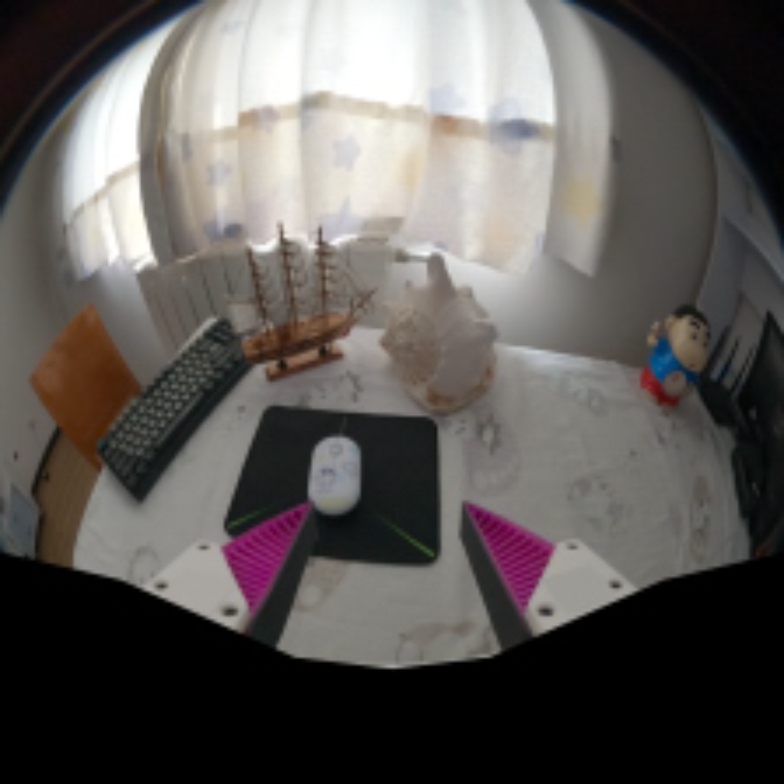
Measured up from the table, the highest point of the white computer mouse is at 3.6 cm.
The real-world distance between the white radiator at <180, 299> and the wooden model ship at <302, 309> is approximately 61.4 cm.
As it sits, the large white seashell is 15.8 cm tall.
